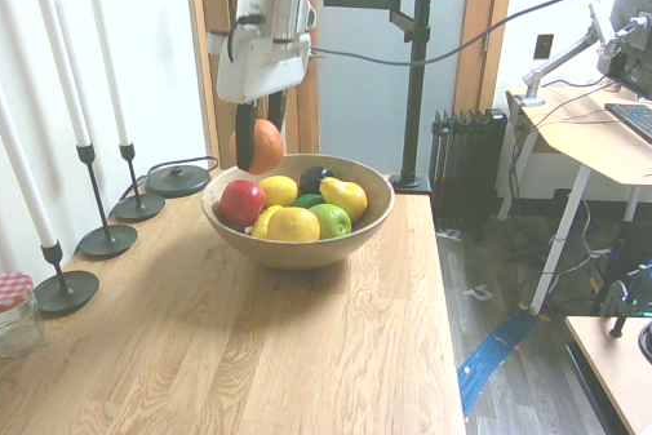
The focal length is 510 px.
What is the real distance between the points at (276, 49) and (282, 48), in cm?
1.6
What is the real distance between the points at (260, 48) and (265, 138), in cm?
16.6
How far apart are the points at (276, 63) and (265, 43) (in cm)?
4.9
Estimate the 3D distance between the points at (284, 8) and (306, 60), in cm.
14.0
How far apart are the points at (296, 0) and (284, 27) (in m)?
0.032
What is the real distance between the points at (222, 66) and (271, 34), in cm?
8.0
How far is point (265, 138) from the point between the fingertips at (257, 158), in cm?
3.8
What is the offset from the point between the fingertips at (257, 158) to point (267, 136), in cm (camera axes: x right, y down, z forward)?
1.5, -3.3, 1.7
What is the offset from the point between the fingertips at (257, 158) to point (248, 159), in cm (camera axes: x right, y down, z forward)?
-1.2, 0.7, -4.1
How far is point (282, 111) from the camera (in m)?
0.710
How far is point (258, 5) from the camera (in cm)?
58.0
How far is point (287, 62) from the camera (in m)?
0.661
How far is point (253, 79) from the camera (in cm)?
58.6
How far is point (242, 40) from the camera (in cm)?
55.4
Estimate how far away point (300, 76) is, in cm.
71.6
